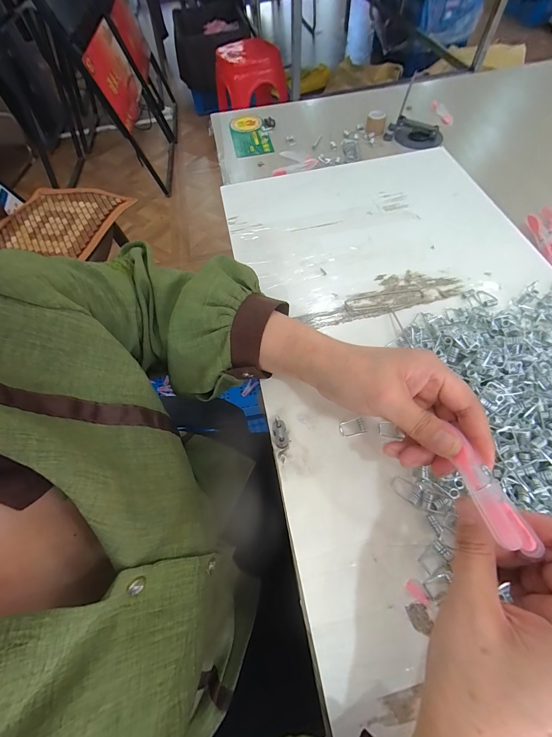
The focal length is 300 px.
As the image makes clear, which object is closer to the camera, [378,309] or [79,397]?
[79,397]

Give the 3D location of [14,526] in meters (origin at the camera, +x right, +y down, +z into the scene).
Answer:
(-0.140, 0.085, 0.159)

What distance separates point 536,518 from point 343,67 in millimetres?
2876

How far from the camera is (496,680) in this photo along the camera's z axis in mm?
130

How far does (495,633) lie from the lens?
0.447 feet

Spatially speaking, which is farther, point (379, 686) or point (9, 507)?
point (379, 686)

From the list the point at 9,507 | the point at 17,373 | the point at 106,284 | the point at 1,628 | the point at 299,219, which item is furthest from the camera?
the point at 299,219

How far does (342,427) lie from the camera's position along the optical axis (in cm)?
27.1

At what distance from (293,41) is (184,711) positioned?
2.099 m

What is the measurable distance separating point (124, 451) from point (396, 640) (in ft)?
0.756

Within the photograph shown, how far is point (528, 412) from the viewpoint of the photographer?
0.821 ft

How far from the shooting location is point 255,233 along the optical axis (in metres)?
0.404

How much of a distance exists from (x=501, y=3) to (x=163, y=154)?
1.851 m

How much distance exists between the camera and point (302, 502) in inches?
9.69

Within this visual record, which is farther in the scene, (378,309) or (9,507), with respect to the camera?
(378,309)

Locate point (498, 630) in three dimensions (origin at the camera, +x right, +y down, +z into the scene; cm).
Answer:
(10.2, 12.0, 13.6)

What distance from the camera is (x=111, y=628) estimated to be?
0.174m

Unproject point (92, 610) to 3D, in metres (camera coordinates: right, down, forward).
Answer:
(-0.091, 0.120, 0.148)

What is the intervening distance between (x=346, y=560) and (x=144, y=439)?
18.1 centimetres

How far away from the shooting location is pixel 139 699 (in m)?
0.167

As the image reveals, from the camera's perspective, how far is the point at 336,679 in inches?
7.69

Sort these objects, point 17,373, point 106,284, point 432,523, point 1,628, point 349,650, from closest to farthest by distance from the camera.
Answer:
point 1,628 < point 17,373 < point 349,650 < point 432,523 < point 106,284

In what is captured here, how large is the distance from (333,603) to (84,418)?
22.0cm
